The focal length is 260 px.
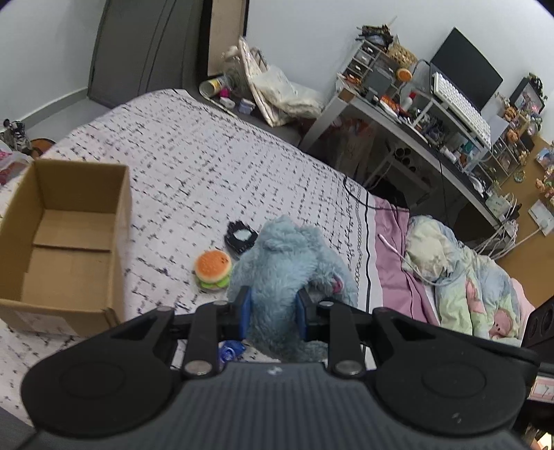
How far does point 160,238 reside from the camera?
35.2 centimetres

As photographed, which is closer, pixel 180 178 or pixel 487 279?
pixel 180 178

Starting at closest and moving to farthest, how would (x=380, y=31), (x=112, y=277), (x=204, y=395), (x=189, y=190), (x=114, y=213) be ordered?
(x=204, y=395) < (x=112, y=277) < (x=114, y=213) < (x=189, y=190) < (x=380, y=31)

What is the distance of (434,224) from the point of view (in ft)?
2.127

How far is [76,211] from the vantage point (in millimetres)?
308

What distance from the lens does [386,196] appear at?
1116 mm

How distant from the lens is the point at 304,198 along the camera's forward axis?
0.570 m

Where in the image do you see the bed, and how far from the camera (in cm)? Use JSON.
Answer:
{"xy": [194, 166], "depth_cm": 48.9}

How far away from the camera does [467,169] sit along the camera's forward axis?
0.910m

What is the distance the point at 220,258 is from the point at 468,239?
4.092 feet

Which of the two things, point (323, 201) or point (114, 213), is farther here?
point (323, 201)

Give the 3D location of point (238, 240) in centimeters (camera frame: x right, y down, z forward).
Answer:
(-5.3, 1.4, 38.7)

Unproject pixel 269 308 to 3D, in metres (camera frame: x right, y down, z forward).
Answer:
(-0.002, 0.042, 0.134)

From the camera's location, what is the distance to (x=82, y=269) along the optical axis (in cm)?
26.7

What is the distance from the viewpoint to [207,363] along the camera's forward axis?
0.203 ft

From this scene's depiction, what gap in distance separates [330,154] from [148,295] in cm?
94.7

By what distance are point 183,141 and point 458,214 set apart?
1416mm

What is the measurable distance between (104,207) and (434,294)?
0.777m
